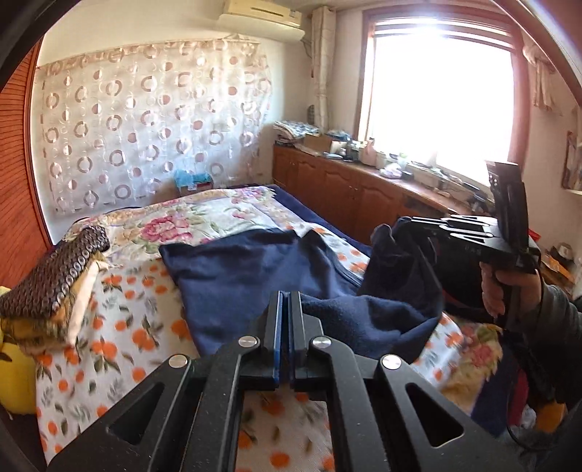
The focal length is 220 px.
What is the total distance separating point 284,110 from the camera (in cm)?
201.7

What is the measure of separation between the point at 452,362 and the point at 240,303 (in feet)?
1.132

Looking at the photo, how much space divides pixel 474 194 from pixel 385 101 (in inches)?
42.97

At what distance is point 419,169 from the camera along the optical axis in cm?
136.3

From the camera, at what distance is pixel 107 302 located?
10.76 inches

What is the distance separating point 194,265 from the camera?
0.348 metres

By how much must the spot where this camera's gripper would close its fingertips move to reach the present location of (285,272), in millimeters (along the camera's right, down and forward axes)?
(1, 10, 242)

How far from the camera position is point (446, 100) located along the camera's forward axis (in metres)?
1.078

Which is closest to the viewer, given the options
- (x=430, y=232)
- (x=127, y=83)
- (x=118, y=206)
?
(x=430, y=232)

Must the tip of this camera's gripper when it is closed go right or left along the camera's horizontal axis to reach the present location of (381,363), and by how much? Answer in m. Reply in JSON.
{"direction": "right", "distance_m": 0.033}

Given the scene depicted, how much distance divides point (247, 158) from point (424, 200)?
5.243 feet

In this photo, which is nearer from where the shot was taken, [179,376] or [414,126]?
[179,376]

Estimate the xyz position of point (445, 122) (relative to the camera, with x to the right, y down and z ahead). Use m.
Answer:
(1.195, -0.922, 1.165)

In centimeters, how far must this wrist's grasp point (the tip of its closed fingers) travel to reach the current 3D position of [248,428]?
16.8

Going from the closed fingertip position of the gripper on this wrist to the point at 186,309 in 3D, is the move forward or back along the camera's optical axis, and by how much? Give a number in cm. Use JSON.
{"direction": "forward", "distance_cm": 15.3}

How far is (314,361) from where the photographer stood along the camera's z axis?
7.1cm

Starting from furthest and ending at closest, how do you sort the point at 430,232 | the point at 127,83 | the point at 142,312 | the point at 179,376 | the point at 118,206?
the point at 118,206, the point at 127,83, the point at 142,312, the point at 430,232, the point at 179,376

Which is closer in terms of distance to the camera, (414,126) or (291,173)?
(414,126)

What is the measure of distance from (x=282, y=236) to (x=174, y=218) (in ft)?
2.815

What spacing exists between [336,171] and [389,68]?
1116 millimetres

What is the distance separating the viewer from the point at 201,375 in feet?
0.208

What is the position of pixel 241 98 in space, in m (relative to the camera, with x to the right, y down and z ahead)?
(-0.396, -1.335, 1.690)

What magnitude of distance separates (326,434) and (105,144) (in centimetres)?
209.3

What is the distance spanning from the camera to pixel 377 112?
5.275ft

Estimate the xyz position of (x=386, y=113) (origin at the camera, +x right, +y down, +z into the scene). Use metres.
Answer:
(0.868, -1.143, 1.548)

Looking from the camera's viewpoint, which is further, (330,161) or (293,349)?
(330,161)

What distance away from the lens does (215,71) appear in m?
1.432
